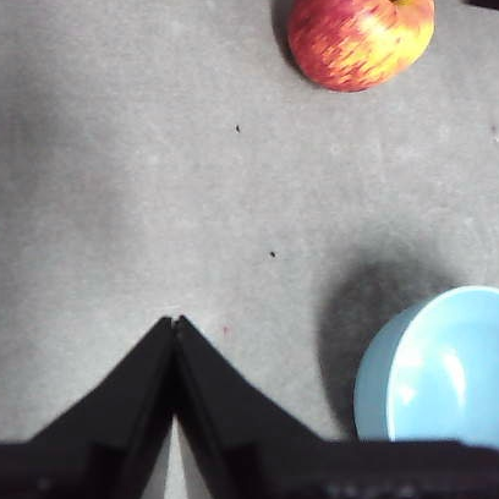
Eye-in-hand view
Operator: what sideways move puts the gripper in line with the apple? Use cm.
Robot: 9.2 cm to the right or so.
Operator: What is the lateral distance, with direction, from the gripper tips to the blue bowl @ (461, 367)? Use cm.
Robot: That's 16.4 cm to the right.
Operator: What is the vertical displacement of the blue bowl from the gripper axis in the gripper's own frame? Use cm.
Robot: 11.9 cm down in the wrist view.
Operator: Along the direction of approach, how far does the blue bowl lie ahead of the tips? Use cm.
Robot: Around 16.6 cm to go.
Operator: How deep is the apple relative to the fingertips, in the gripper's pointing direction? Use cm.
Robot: About 19.0 cm, forward only.
